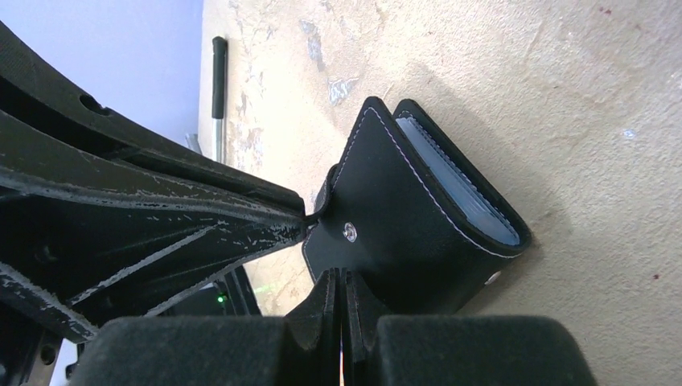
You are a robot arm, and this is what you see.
**Question:** Taking 0.05 meters as the threshold, is the card holder @ 410,229 beyond it from the camera? Return a boolean.
**Answer:** true

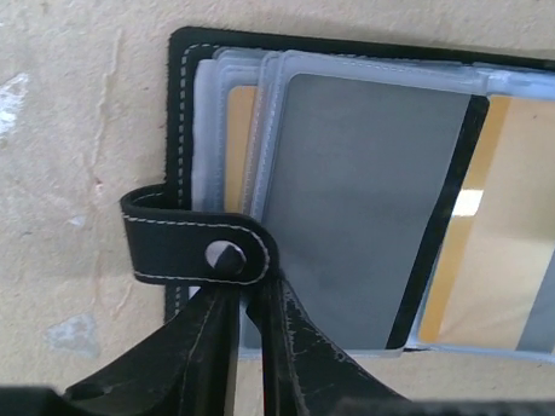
**Question:** Taking 0.09 meters as the threshold, is the grey credit card @ 363,198 beyond it from the camera? Return a boolean.
**Answer:** true

